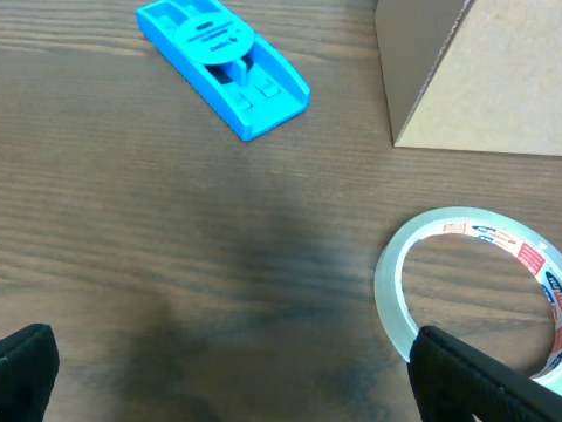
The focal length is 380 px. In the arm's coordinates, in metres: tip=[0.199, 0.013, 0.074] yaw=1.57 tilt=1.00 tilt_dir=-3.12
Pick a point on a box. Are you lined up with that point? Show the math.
Box: at (491, 62)
Spot straight below the gripper: (231, 387)
Gap right in the picture ~ 0.120 m
Gap up in the picture ~ 0.128 m
Picture right, in the arm's axes = (cos(yaw), sin(yaw)) = (cos(1.57), sin(1.57)) = (0.001, 1.000)
Picture up, in the arm's axes = (-sin(yaw), cos(yaw)) = (-1.000, 0.001)
Move = gap right * picture right + gap up * picture up = 0.120 * (0.001, 1.000) + 0.128 * (-1.000, 0.001) = (-0.128, 0.120) m
New position = tip + move = (0.199, 0.013) + (-0.128, 0.120) = (0.071, 0.133) m
Distance to move = sqrt((-0.128)**2 + 0.120**2) = 0.175 m
Lined up (within 0.02 m)? 0.175 >= 0.02, so no
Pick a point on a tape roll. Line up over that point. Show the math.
Tape roll: at (457, 220)
Spot straight below the gripper: (231, 387)
Gap right in the picture ~ 0.117 m
Gap up in the picture ~ 0.077 m
Picture right, in the arm's axes = (cos(yaw), sin(yaw)) = (cos(1.57), sin(1.57)) = (0.001, 1.000)
Picture up, in the arm's axes = (-sin(yaw), cos(yaw)) = (-1.000, 0.001)
Move = gap right * picture right + gap up * picture up = 0.117 * (0.001, 1.000) + 0.077 * (-1.000, 0.001) = (-0.077, 0.117) m
New position = tip + move = (0.199, 0.013) + (-0.077, 0.117) = (0.122, 0.130) m
Distance to move = sqrt((-0.077)**2 + 0.117**2) = 0.140 m
Lined up to begin with (within 0.02 m)? 0.140 >= 0.02, so no
